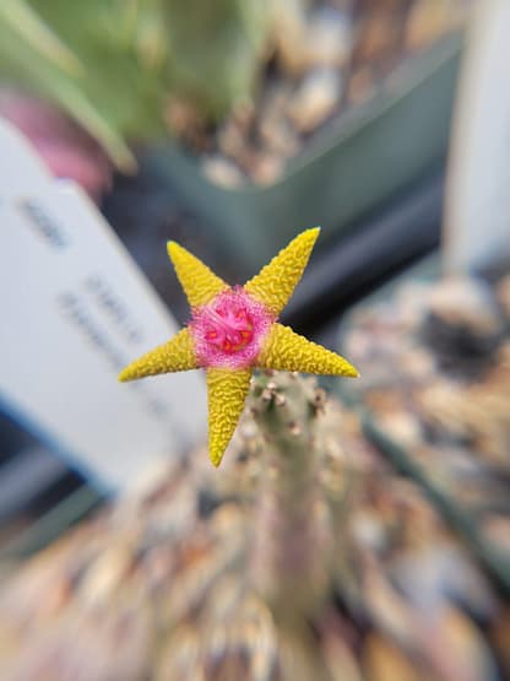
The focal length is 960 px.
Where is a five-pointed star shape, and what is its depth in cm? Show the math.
Position in the image: (237, 334)
Edge pixels: (210, 454), (318, 228)
Apparent size = √((318 − 210)² + (454 − 228)²) = 250 px
True size ≈ 1.7 cm
Distance from the camera = focal length × true size / apparent size = 960 × 1.7 / 250 = 6.5 cm
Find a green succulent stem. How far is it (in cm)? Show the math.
Position in the image: (291, 500)
Edge pixels: (286, 374), (293, 620)
Apparent size = √((293 − 286)² + (620 − 374)²) = 246 px
True size ≈ 2.2 cm
Distance from the camera = focal length × true size / apparent size = 960 × 2.2 / 246 = 8.6 cm
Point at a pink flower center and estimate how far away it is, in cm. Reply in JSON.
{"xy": [229, 330], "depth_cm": 6.5}
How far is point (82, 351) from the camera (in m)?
0.10
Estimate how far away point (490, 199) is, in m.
0.11
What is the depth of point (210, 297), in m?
0.07
